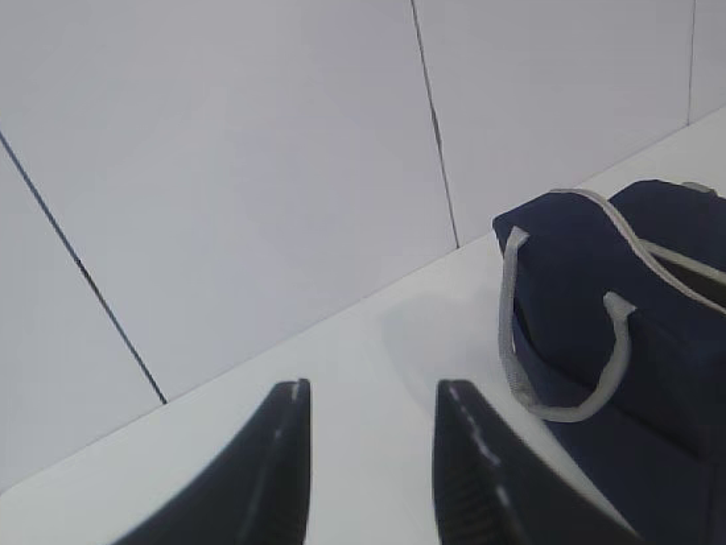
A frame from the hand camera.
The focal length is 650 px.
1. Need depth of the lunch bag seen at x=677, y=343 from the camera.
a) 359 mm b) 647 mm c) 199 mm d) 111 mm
a) 359 mm
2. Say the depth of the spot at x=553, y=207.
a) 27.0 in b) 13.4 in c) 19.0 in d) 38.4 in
c) 19.0 in
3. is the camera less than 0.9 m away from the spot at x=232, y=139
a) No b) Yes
b) Yes
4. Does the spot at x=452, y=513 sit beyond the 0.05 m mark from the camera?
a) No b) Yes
b) Yes
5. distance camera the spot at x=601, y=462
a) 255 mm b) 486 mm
b) 486 mm
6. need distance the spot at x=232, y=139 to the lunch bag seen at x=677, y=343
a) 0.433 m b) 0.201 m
a) 0.433 m
